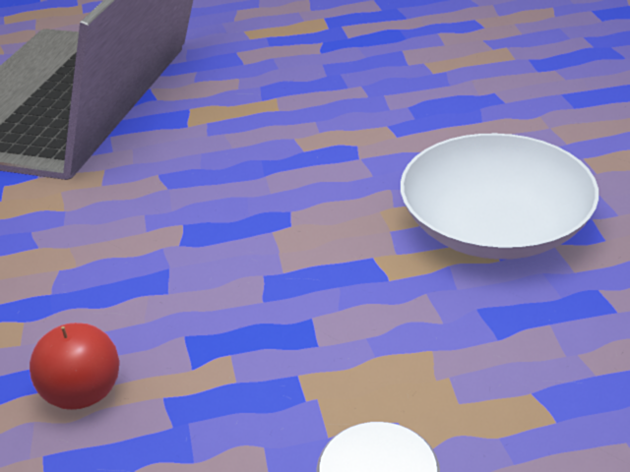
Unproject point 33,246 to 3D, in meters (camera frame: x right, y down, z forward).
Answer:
(-0.267, 0.010, 0.871)

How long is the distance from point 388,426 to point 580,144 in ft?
1.72

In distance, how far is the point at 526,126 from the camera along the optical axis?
3.233ft

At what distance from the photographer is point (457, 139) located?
89.1 cm

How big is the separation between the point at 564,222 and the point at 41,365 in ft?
1.53

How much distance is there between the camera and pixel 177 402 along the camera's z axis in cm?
70.7

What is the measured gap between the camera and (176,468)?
2.159 ft

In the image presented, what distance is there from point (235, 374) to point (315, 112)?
1.312 feet

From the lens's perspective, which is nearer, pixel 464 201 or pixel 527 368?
pixel 527 368

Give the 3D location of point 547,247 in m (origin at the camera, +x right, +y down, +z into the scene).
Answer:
(0.196, 0.010, 0.770)

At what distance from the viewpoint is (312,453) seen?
661mm

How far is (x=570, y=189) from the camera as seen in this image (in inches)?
33.55

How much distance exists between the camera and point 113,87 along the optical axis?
0.97 m

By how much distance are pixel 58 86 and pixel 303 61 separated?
11.66 inches

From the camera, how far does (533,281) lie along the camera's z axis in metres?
0.79

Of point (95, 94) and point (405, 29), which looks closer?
point (95, 94)

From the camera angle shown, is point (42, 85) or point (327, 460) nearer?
point (327, 460)
